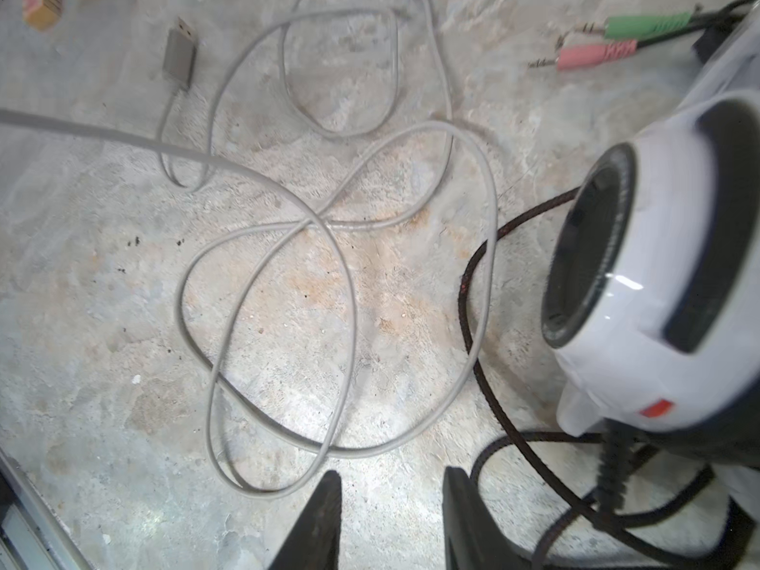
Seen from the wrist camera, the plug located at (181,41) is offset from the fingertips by 0.160 m left.
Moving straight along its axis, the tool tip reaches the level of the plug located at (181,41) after 0.253 m.
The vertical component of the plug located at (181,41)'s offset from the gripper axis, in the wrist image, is 0.143 m up.
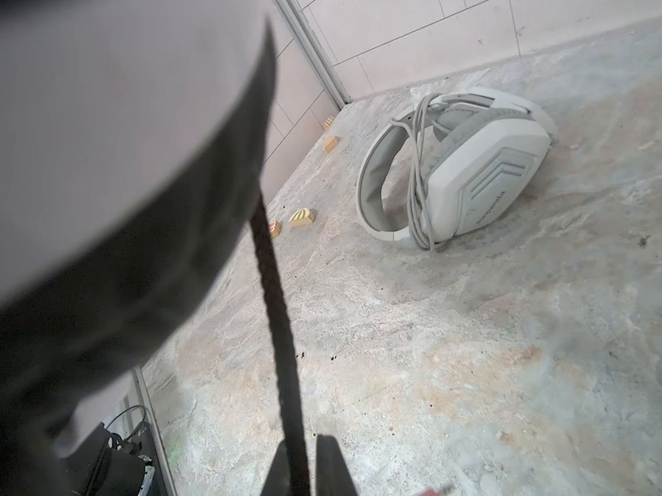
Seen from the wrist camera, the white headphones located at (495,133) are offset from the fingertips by 0.158 m right.
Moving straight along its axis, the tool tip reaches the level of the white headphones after 0.221 m.
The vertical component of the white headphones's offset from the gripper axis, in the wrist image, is 0.062 m up.
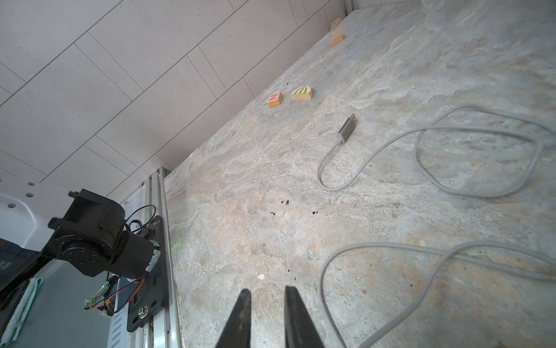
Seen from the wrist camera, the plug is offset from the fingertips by 0.127 m right.
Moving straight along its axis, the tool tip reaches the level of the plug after 0.242 m.
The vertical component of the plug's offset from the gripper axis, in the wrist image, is 0.029 m up.
